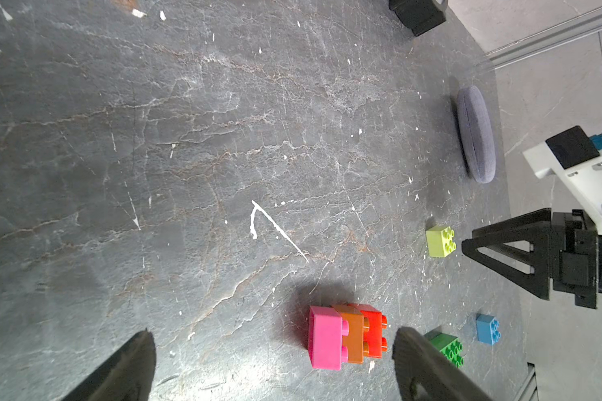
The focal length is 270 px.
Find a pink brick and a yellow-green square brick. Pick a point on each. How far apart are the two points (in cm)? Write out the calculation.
Pink brick: at (329, 327), depth: about 18.6 cm
Yellow-green square brick: at (439, 233), depth: about 34.7 cm
Offset in the image plane: about 17.7 cm
Depth offset = 34.7 - 18.6 = 16.1 cm
Total distance = sqrt(offset in the image plane^2 + depth offset^2) = sqrt(17.7^2 + 16.1^2) = 23.9 cm
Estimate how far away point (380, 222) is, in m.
0.294
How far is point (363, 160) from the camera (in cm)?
28.3
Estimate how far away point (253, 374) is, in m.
0.180
